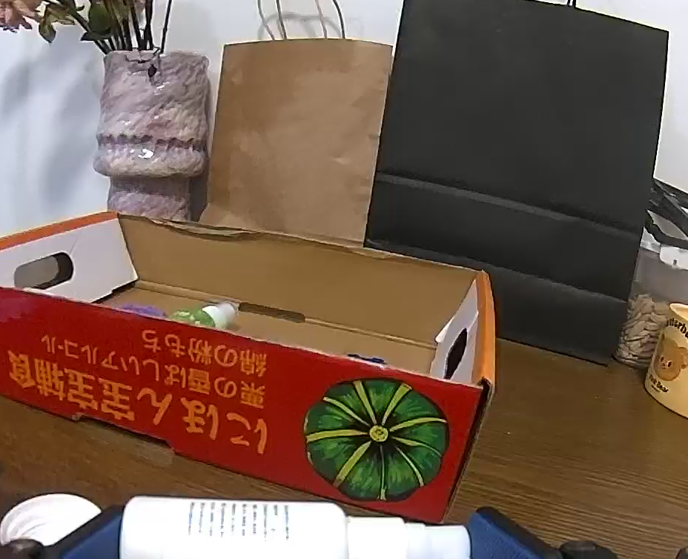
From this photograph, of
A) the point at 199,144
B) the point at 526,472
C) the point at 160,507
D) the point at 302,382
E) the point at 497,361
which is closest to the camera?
the point at 160,507

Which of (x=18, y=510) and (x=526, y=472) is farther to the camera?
(x=526, y=472)

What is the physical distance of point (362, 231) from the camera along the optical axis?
1.852 ft

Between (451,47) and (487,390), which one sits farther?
(451,47)

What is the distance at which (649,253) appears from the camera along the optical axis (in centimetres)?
45.2

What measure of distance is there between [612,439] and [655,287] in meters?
0.198

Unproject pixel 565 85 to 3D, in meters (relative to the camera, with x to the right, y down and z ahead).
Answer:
(0.198, -0.181, 0.448)

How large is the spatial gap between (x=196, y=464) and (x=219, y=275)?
247 millimetres

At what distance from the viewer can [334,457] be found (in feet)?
0.731

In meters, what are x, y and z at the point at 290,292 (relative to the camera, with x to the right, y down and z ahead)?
(-0.044, 0.011, 0.454)

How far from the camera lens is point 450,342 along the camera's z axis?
1.237ft

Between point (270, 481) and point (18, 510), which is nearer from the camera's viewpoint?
point (18, 510)

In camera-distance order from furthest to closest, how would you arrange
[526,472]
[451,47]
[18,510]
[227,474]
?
[451,47], [526,472], [227,474], [18,510]

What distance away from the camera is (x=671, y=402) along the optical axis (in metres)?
0.394

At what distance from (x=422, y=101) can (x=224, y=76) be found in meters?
0.258

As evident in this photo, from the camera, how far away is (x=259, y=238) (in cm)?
45.1

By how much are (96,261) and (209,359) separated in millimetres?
266

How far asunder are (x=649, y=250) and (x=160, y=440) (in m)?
0.434

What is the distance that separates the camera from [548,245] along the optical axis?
47.6 centimetres

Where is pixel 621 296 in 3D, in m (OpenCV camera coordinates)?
(0.254, 0.006, 0.461)

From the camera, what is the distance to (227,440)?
9.22 inches

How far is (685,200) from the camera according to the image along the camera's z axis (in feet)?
1.622

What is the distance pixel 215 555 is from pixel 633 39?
1.683 feet
